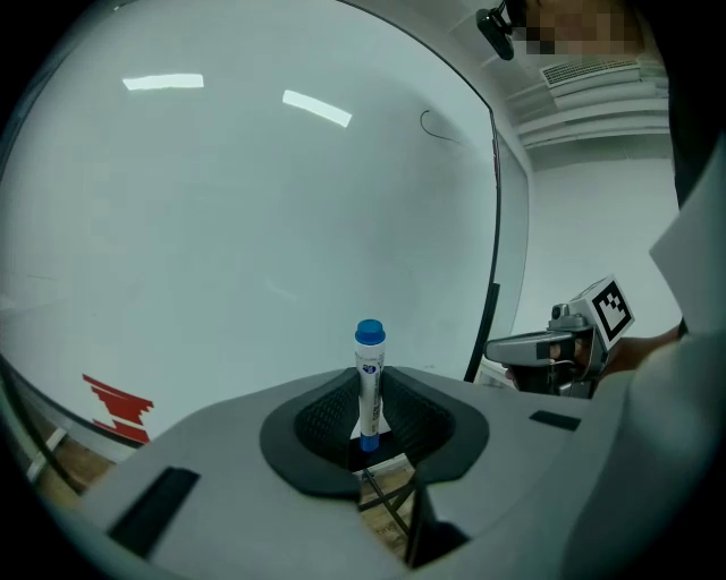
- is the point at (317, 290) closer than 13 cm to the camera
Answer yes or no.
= no
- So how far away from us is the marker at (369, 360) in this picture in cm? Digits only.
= 10.2
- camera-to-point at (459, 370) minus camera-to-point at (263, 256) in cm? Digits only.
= 20.1
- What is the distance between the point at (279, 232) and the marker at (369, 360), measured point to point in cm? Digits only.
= 14.0
